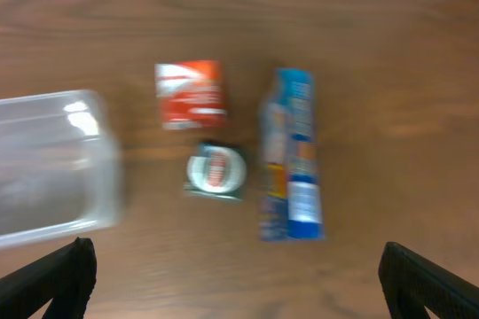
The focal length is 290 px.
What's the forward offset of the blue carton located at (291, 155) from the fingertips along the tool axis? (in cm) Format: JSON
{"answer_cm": 17.3}

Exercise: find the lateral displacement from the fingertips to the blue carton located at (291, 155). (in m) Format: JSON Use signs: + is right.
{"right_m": 0.049}

